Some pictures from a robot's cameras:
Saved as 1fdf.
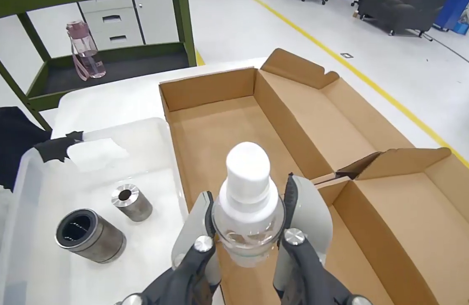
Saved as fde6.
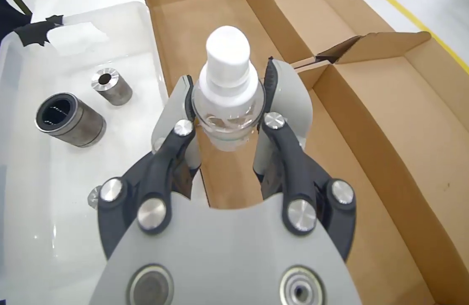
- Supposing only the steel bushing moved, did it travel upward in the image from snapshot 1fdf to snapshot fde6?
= yes
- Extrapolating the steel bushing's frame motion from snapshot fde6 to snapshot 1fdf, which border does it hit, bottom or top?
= bottom
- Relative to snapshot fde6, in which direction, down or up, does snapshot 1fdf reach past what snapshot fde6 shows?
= up
